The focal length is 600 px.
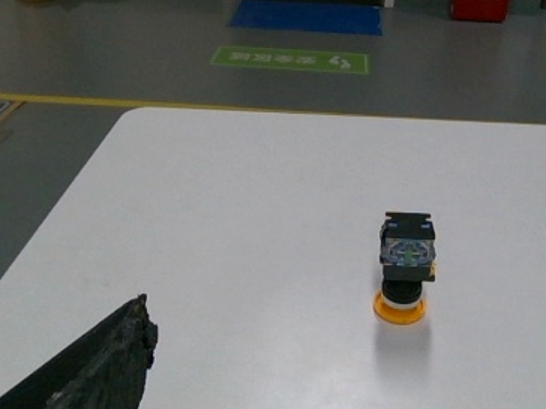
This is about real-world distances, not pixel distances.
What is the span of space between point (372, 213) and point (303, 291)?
0.131 meters

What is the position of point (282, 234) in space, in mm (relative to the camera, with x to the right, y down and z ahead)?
(9, 26, 522)

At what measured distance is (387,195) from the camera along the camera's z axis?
57.9 centimetres

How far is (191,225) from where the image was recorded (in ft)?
1.761

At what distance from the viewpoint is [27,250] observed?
0.508 metres

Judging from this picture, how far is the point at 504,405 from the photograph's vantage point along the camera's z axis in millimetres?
353

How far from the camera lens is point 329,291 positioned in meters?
0.453

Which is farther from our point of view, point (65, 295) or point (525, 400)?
point (65, 295)

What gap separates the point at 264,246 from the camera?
0.507 meters

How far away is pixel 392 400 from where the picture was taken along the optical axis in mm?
360

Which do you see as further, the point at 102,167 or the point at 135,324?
the point at 102,167

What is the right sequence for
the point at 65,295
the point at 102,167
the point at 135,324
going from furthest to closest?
1. the point at 102,167
2. the point at 65,295
3. the point at 135,324

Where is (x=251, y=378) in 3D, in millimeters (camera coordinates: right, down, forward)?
(-13, 109, 379)

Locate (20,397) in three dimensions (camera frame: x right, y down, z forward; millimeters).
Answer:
(-31, 24, 77)

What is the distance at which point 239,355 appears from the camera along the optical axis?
1.301 feet

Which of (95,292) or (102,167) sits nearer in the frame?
(95,292)

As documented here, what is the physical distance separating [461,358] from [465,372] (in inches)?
0.49

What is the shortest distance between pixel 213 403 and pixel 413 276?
0.151m

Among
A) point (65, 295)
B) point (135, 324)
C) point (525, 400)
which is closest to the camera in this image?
point (135, 324)

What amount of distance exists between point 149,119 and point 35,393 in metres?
0.683

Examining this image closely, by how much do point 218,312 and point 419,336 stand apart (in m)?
0.143

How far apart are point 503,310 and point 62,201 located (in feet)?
1.311

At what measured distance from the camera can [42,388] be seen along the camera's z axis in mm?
79
